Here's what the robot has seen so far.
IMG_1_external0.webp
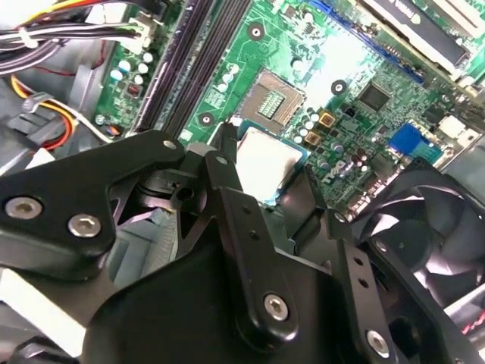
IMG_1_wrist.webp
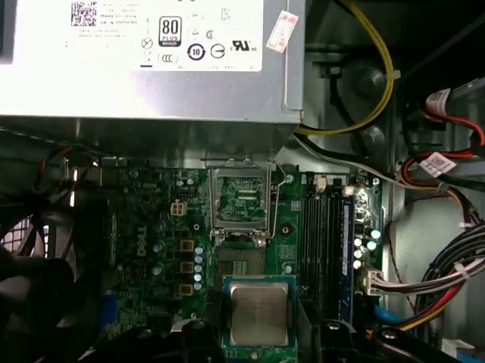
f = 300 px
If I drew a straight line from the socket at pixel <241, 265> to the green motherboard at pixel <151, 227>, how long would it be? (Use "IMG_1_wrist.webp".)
Estimated: 0.083 m.
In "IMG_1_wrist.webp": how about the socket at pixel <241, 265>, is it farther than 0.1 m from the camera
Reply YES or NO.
YES
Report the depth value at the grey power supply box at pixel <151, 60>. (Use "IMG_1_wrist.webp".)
Looks like 0.114 m.
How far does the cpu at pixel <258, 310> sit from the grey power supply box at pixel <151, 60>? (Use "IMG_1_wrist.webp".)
~0.125 m
